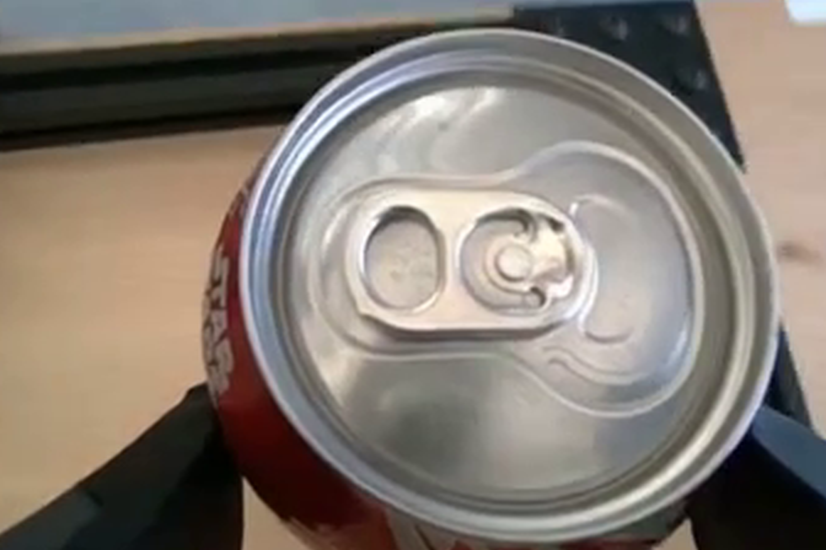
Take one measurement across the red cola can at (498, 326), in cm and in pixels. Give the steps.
Real span ≈ 5.5 cm
Edge pixels: (268, 157), (704, 477)
Span in the image = sqrt((704 - 268)^2 + (477 - 157)^2) = 541 px
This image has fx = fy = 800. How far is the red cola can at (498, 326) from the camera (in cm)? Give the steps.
Distance from the camera = focal length * real span / span in the image = 800 * 5.5 / 541 = 8.1 cm
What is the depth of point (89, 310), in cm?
21.9
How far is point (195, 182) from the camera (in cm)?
23.1
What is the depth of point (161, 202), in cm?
22.9
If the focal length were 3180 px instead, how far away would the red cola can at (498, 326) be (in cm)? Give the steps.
Distance from the camera = focal length * real span / span in the image = 3180 * 5.5 / 541 = 32.3 cm
